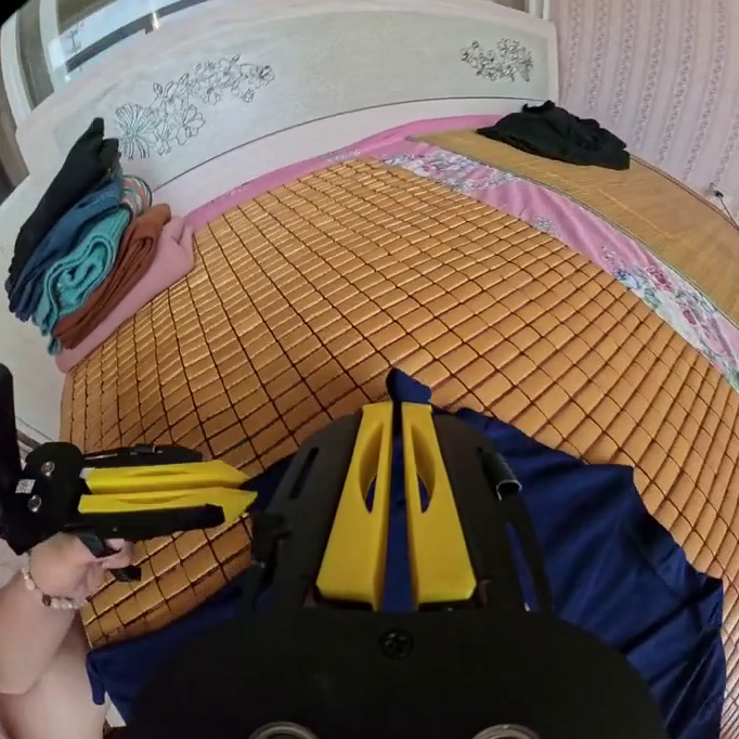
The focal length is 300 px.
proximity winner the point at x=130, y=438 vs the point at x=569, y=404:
the point at x=569, y=404
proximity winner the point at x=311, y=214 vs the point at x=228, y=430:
the point at x=228, y=430
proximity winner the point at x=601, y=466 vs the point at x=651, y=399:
the point at x=601, y=466
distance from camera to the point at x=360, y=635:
4.0 cm
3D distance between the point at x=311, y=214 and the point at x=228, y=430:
39.4 cm
